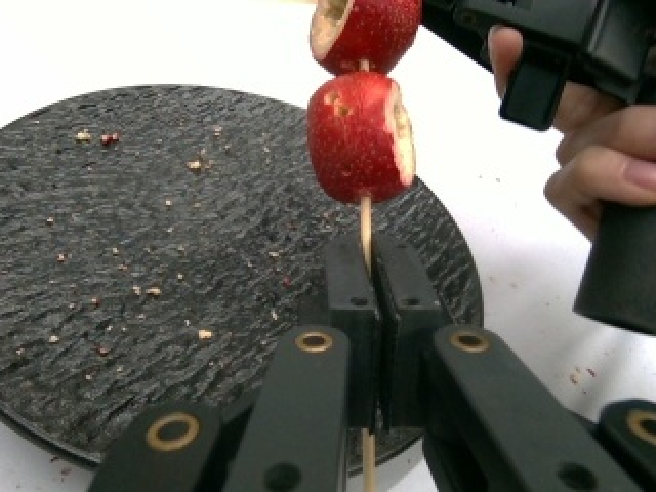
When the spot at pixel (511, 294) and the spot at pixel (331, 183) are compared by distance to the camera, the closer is the spot at pixel (331, 183).
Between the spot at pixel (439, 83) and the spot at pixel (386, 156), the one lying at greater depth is the spot at pixel (439, 83).
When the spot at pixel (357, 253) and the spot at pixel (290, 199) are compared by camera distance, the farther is the spot at pixel (290, 199).
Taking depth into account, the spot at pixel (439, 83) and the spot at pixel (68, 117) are 332 mm apart.
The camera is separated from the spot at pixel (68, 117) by 196 mm.
